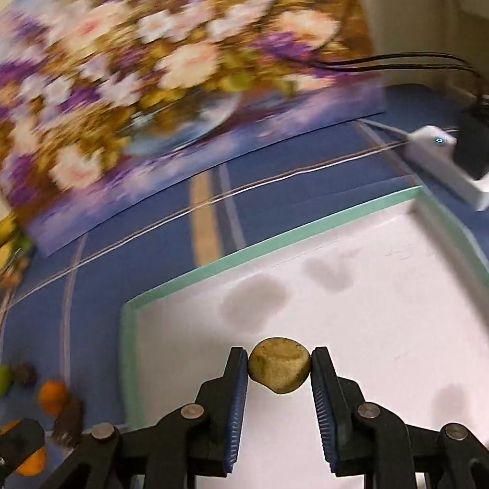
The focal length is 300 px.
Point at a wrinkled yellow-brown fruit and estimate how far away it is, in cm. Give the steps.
Pixel: (278, 362)
Edge pixels: (253, 348), (306, 378)
Size in pixels = √((306 − 253)² + (378 − 348)²) = 61 px
Actual size ≈ 2.5 cm
Depth = focal length × actual size ÷ size in pixels = 300 × 2.5 ÷ 61 = 12.3 cm
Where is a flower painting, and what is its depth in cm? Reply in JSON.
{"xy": [137, 70], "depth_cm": 25.8}
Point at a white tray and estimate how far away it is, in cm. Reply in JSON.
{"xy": [387, 282], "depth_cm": 22.7}
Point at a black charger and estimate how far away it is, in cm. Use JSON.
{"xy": [481, 137], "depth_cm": 19.2}
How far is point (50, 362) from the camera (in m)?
0.27
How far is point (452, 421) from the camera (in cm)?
16.2
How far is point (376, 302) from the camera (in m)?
0.22
